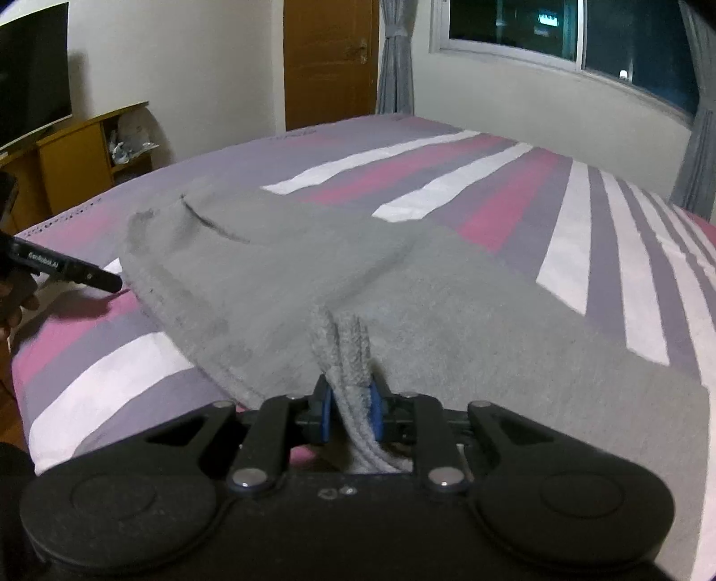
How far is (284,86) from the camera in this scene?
5.929 ft

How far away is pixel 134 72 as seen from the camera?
1077 mm

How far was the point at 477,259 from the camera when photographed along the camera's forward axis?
24.3 centimetres

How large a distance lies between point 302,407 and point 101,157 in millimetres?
1585

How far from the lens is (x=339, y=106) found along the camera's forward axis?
1.764 m

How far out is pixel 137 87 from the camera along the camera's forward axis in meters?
1.142

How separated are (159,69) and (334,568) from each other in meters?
1.992

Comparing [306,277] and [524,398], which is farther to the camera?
[306,277]

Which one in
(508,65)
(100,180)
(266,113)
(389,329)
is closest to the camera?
(389,329)

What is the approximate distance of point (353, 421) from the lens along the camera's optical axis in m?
0.120

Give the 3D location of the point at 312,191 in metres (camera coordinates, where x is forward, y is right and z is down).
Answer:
(0.372, -0.054, -0.130)

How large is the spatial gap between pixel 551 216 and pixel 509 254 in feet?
0.543

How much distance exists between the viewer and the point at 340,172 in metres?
0.447

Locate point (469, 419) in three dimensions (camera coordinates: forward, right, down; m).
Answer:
(0.084, 0.031, 0.033)

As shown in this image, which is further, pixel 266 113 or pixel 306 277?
pixel 266 113

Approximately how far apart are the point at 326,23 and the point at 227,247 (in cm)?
201.2

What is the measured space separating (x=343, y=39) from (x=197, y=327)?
2.021 m

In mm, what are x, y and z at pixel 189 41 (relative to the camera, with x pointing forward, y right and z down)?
(1202, -920, -1423)

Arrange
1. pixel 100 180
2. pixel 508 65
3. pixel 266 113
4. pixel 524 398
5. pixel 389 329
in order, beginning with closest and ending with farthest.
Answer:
1. pixel 524 398
2. pixel 389 329
3. pixel 100 180
4. pixel 508 65
5. pixel 266 113

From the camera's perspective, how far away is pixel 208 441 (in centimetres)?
6.5

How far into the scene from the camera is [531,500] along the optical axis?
45 millimetres

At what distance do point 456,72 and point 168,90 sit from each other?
5.098 ft

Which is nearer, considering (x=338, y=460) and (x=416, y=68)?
(x=338, y=460)
